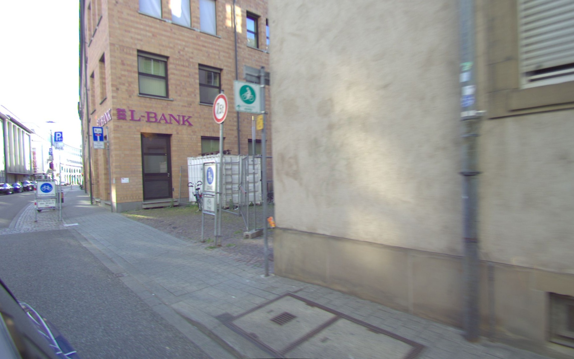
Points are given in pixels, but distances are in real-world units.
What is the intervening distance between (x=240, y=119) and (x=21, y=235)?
11.1 meters

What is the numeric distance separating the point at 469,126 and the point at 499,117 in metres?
0.21

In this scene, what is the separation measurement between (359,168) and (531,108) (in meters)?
1.55

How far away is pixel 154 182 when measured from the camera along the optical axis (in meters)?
14.6

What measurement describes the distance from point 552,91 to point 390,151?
1289mm

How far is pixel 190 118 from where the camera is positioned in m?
15.3

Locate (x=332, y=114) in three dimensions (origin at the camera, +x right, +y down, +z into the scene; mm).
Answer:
(601, -750, 3570)

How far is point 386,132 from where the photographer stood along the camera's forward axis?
3080 mm

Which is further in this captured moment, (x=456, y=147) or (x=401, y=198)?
(x=401, y=198)

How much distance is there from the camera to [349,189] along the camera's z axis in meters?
3.44

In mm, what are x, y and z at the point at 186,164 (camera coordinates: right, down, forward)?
(-4931, -697, 15235)

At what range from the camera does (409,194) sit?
294cm

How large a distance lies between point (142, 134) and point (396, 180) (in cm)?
1346

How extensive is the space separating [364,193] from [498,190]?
122 cm

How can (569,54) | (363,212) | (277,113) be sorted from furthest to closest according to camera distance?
(277,113) > (363,212) > (569,54)

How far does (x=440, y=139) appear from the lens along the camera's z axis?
8.85ft

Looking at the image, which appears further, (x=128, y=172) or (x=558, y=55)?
(x=128, y=172)

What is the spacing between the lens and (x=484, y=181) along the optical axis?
238 centimetres

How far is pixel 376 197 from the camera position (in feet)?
10.5

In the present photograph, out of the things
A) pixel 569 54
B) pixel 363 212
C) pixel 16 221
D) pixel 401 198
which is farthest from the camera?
pixel 16 221

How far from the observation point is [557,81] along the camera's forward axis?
2149 millimetres

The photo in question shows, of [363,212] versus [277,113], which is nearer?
[363,212]

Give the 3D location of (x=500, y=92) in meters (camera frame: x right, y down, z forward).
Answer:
(1.73, -0.66, 2.36)
